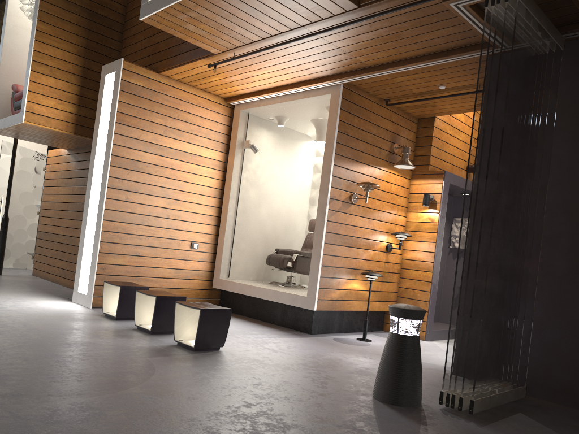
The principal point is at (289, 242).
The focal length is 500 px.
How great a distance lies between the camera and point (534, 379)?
4239mm

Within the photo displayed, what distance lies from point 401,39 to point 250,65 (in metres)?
1.87

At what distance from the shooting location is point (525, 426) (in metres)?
3.36

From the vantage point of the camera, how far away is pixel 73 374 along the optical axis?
10.8 feet

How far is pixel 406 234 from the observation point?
21.6 feet

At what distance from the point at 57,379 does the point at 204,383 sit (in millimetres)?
937

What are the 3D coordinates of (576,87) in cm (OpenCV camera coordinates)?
(242, -130, 423)

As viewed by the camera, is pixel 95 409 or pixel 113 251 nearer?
pixel 95 409

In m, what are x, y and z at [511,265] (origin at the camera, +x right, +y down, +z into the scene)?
(1.64, 0.18, 3.69)

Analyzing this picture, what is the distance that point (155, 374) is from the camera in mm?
3523

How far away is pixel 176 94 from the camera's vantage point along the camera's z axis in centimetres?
669

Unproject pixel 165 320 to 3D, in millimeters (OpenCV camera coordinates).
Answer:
(-1235, 777, 4982)

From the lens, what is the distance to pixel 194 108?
691 centimetres

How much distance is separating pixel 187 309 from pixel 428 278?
351 centimetres

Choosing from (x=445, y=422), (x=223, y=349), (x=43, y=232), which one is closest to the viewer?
(x=445, y=422)

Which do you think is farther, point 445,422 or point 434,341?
point 434,341

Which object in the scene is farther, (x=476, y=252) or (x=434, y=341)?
(x=434, y=341)

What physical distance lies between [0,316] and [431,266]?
5111 millimetres

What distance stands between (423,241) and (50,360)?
194 inches

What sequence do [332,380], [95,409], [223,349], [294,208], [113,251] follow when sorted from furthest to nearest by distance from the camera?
1. [294,208]
2. [113,251]
3. [223,349]
4. [332,380]
5. [95,409]

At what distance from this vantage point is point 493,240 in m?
3.45

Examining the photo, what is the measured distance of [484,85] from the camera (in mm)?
3569

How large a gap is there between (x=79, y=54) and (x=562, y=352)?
6.82 m
